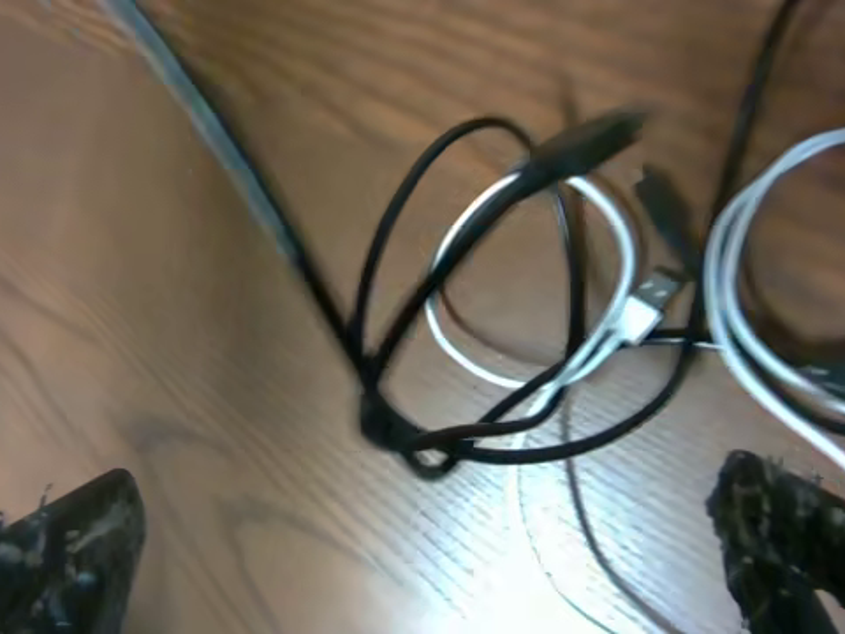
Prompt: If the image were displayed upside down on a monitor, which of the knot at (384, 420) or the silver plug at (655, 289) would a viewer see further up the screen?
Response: the knot

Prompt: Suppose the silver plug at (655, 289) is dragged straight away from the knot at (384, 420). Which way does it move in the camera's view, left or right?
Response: right

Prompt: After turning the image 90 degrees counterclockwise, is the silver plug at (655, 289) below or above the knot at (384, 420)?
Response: above

